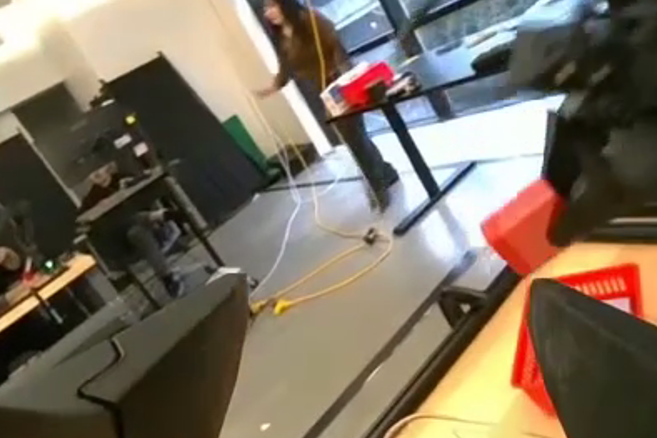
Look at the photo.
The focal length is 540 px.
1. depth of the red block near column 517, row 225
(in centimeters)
35.6 centimeters
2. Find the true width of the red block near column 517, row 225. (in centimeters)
5.1 centimeters
